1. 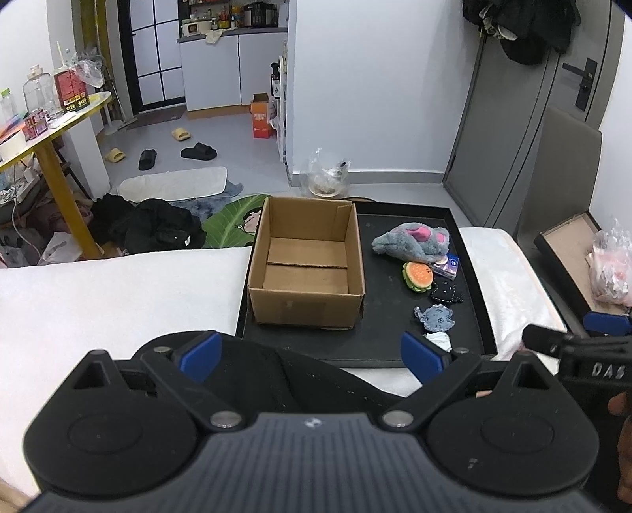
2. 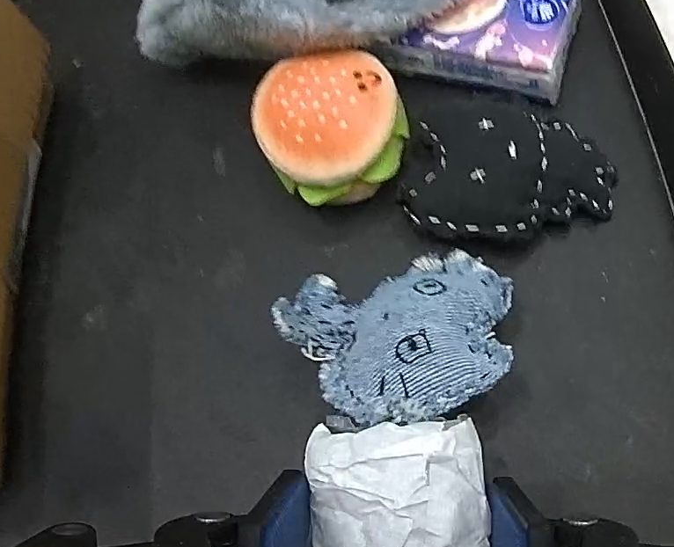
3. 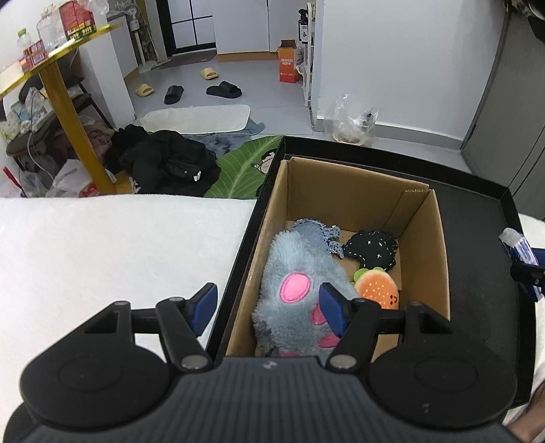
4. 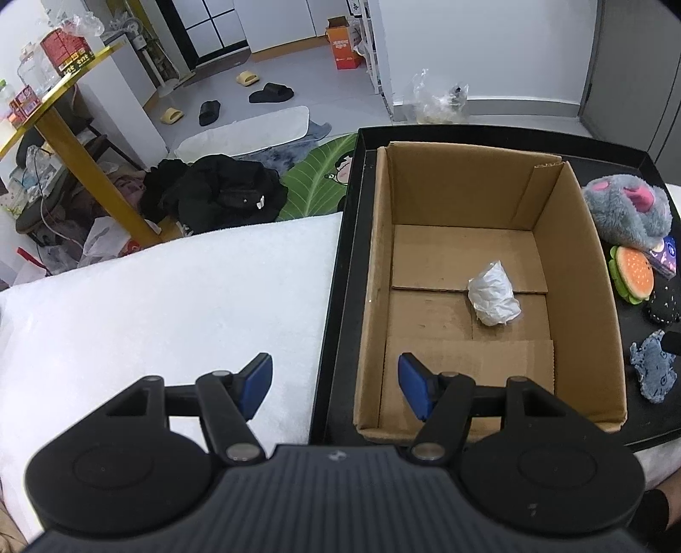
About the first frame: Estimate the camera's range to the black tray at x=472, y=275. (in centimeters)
48.7 cm.

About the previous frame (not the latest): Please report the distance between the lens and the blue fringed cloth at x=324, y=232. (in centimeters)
26.9 cm.

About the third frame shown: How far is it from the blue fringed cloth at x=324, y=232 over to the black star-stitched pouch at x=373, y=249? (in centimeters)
5.7 cm.

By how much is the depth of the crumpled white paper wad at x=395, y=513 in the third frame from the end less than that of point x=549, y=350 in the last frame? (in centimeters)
7.7 cm.

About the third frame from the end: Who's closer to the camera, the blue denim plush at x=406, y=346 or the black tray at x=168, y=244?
The blue denim plush.

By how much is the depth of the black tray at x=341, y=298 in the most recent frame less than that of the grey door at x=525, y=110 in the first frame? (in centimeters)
58.3 cm.

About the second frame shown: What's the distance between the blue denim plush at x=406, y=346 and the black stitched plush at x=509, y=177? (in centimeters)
6.3 cm.

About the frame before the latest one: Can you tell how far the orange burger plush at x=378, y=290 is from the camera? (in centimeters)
21.6 cm.

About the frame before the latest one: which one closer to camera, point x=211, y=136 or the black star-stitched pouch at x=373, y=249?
The black star-stitched pouch at x=373, y=249.

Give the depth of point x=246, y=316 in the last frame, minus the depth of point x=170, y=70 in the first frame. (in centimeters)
-183.4 cm.

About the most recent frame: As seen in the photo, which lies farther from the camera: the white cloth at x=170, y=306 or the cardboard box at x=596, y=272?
The white cloth.

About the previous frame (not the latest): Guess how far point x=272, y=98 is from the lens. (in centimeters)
139.2 cm.

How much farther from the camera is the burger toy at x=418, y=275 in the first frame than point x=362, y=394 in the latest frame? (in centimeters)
33.4 cm.

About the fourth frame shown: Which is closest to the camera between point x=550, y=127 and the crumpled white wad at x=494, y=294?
The crumpled white wad at x=494, y=294.

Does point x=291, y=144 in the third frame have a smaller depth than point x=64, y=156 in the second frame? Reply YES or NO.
NO.

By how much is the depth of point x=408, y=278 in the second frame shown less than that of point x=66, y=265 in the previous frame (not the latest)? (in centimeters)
9.1 cm.

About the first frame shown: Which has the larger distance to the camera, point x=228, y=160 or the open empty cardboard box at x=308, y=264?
Point x=228, y=160.

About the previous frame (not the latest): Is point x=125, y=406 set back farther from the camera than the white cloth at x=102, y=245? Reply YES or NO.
NO.

